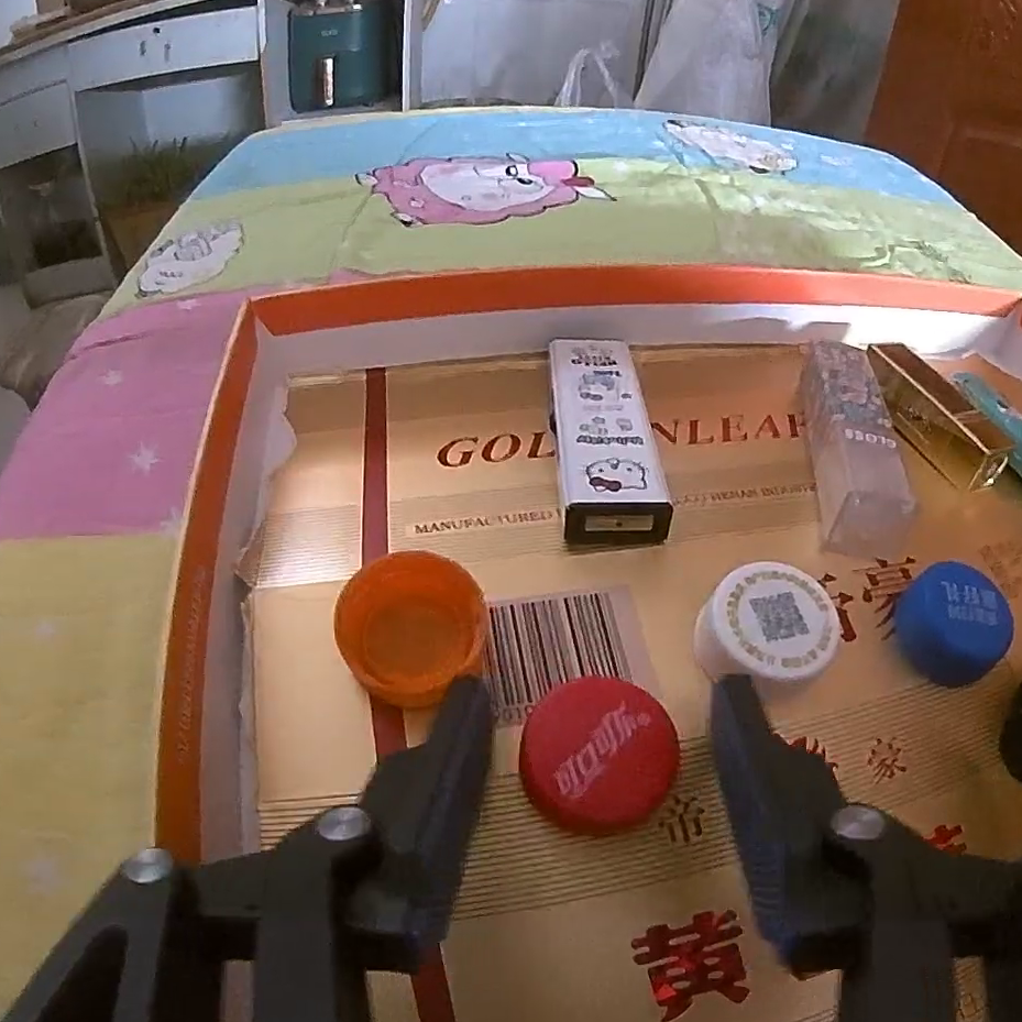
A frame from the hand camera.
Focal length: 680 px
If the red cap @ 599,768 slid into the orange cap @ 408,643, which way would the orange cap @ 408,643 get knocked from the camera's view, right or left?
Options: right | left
left
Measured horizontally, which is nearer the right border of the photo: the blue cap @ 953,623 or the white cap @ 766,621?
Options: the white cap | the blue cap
the blue cap
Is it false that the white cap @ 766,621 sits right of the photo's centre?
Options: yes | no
no
